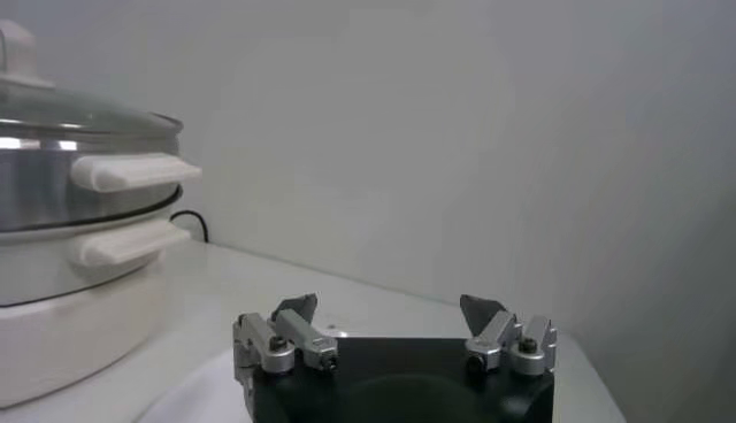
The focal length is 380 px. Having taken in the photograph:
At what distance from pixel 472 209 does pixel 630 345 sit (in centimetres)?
29.8

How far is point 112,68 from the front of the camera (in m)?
0.649

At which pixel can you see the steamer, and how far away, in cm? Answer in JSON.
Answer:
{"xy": [52, 184], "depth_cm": 25.2}

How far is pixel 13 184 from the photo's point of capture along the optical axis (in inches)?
9.35

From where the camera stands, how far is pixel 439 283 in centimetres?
58.6

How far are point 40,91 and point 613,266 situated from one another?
0.654 m

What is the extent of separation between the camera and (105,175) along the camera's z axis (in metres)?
0.257

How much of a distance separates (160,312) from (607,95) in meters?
0.593

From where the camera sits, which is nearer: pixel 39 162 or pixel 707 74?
pixel 39 162

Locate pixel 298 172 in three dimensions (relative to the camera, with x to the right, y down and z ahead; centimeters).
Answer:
(-11.9, -6.5, 60.9)

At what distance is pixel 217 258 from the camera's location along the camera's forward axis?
622 mm

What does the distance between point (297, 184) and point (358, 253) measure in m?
0.149

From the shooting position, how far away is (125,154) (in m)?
0.290

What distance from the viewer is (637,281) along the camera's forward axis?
20.28 inches

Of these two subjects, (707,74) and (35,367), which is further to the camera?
(707,74)

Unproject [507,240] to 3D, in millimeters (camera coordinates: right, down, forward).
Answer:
(197, 40, 546)

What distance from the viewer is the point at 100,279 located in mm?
306

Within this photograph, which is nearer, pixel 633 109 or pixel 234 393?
pixel 234 393
